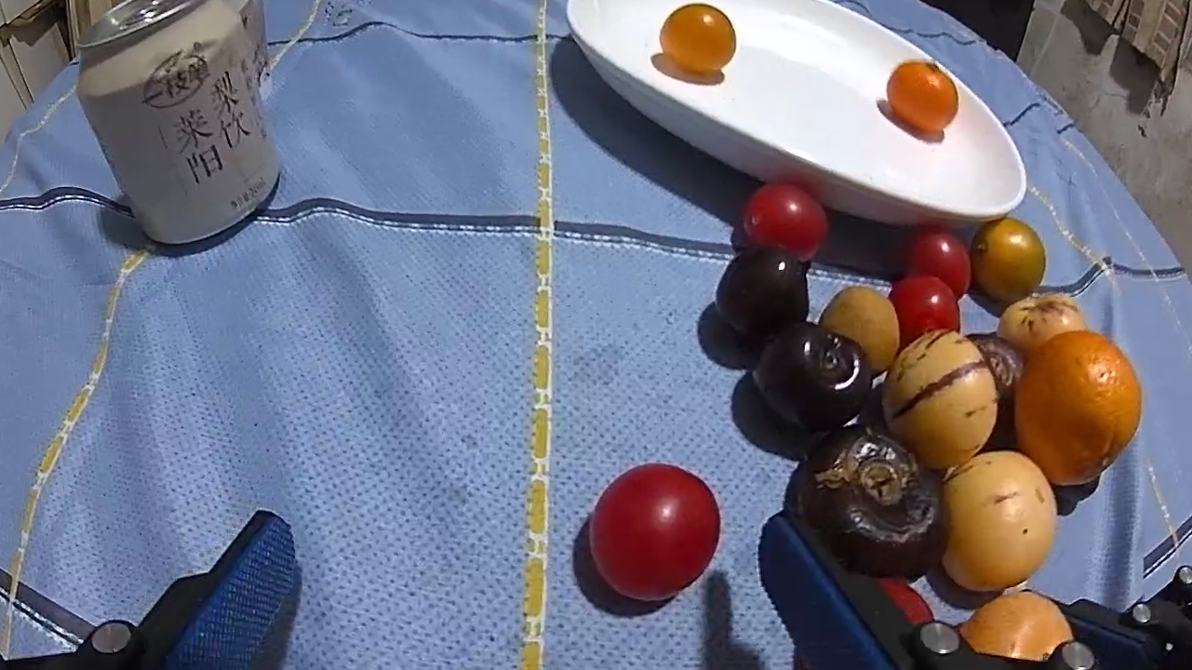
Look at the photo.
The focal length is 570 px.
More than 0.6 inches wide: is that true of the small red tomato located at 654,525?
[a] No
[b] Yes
[b]
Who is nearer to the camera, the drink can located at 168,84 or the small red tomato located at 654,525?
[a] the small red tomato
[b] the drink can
[a]
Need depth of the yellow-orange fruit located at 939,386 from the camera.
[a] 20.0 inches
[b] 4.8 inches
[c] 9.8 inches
[b]
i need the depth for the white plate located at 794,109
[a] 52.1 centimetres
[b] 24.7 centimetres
[b]
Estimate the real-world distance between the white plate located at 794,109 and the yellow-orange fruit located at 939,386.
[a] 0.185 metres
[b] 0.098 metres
[a]
